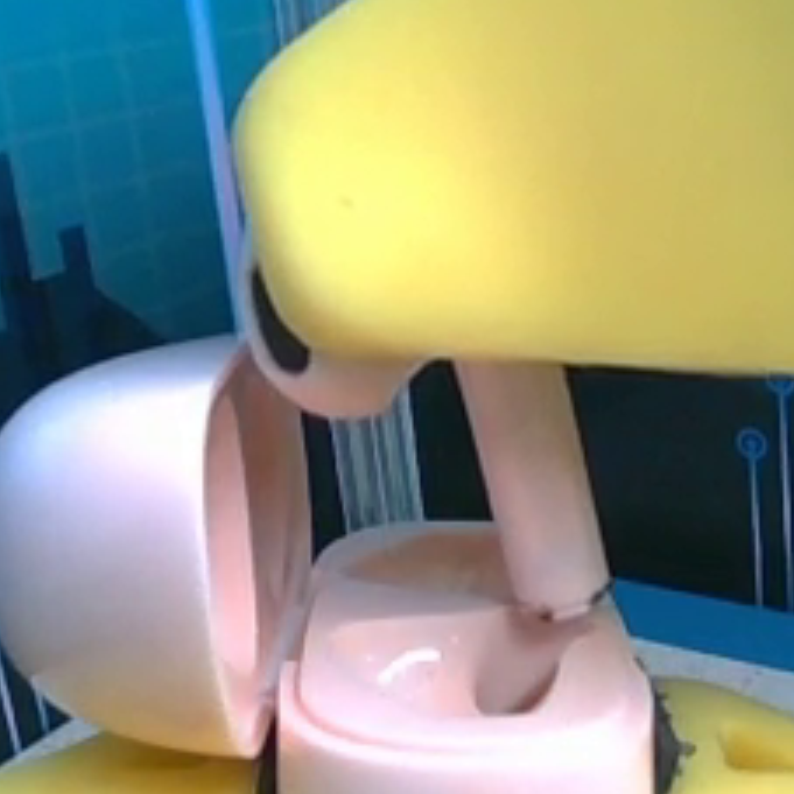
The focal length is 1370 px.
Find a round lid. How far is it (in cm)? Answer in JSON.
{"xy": [141, 505], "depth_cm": 6.7}
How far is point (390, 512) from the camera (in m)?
0.879
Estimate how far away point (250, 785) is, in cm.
7.2
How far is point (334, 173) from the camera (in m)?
0.069
